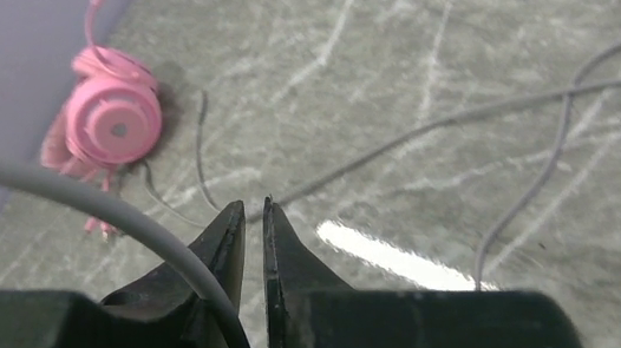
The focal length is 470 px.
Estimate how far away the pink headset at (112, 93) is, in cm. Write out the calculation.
Actual size ~ 9.5 cm
Opposite edges: (78, 82), (161, 109)
Size in pixels = sqrt((161 - 78)**2 + (109 - 82)**2) = 87 px
Distance from the camera = focal length * actual size / size in pixels = 470 * 9.5 / 87 = 51.3 cm
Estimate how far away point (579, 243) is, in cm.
27.0
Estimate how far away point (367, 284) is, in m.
0.33
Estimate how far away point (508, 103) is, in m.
0.33
